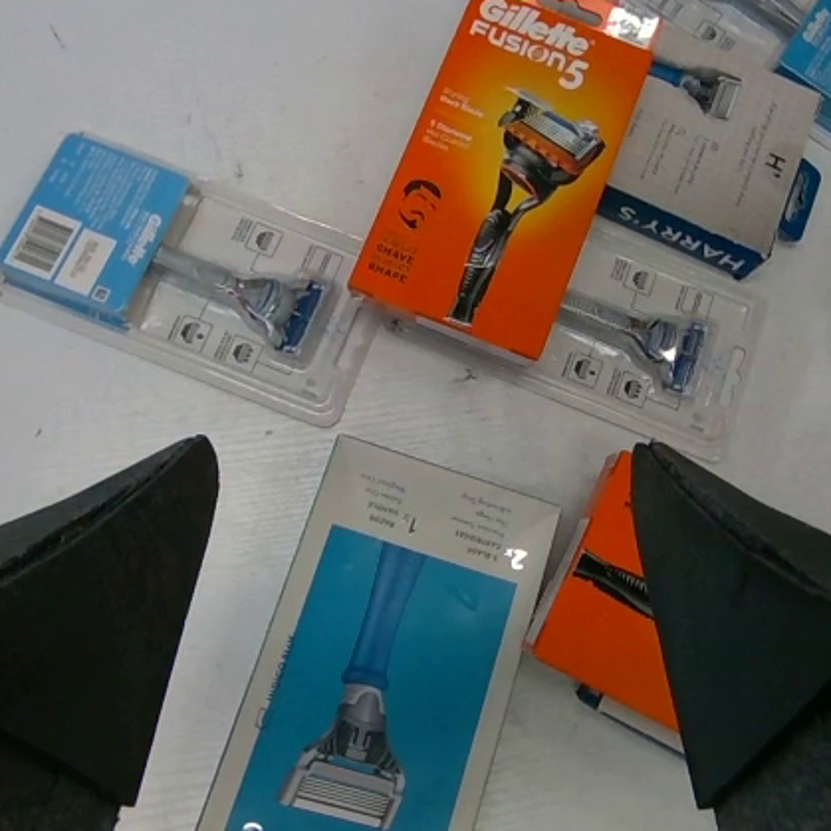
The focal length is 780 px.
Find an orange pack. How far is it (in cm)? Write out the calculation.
Position in the image: (471, 250)
Edges: (419, 121), (600, 193)
Size in the image = sqrt((600 - 419)**2 + (193 - 121)**2) = 195 px
True size ~ 9.6 cm
Depth = focal length * true size / size in the image = 780 * 9.6 / 195 = 38.4 cm
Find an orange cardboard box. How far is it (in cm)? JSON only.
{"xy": [599, 637], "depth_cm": 33.0}
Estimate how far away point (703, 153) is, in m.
0.426
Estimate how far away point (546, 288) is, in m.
0.379
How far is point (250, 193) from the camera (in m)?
0.426
